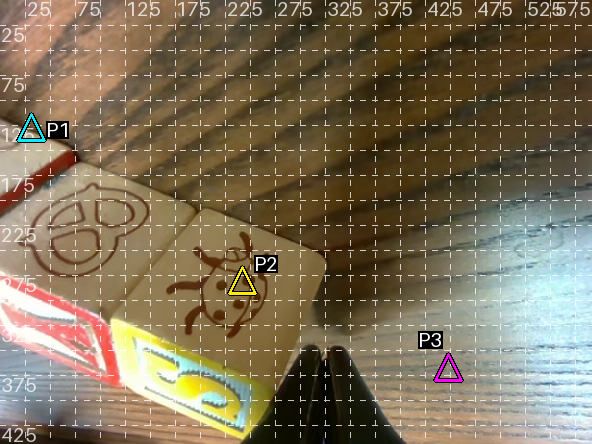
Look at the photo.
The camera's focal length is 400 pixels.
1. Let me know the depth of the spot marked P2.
About 0.077 m from the camera.
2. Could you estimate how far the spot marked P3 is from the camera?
Approximately 0.095 m.
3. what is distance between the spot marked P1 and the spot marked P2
That's roughly 0.059 m.
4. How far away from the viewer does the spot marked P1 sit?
Looks like 0.091 m.
